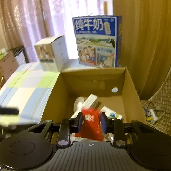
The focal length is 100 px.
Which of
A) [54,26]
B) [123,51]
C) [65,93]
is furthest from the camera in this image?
[54,26]

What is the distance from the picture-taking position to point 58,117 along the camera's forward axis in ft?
0.85

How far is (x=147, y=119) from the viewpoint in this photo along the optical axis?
530 mm

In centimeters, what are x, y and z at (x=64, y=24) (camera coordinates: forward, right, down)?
(116.7, -30.3, -85.4)

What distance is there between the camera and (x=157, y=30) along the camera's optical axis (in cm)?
40.6

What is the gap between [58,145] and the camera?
0.171 ft

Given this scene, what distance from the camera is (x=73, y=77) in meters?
0.31

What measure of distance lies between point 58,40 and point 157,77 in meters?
0.76

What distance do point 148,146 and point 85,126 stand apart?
0.273ft

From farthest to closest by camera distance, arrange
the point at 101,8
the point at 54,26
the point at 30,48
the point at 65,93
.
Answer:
1. the point at 30,48
2. the point at 54,26
3. the point at 101,8
4. the point at 65,93

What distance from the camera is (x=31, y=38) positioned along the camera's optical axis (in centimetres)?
125.9

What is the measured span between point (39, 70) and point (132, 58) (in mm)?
596

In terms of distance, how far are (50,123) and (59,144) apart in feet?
0.11

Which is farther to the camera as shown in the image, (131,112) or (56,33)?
(56,33)

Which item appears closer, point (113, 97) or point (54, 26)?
point (113, 97)

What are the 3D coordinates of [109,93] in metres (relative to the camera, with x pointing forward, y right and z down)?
(0.350, 0.086, 0.029)

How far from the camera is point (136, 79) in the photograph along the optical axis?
0.68m

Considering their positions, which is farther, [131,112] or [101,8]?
[101,8]

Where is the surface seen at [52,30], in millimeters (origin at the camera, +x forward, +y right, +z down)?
(1181, -469, -772)

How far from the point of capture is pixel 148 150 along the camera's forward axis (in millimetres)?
40

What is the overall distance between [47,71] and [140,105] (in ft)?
1.71

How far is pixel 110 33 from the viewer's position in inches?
14.01

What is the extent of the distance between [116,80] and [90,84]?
0.279ft
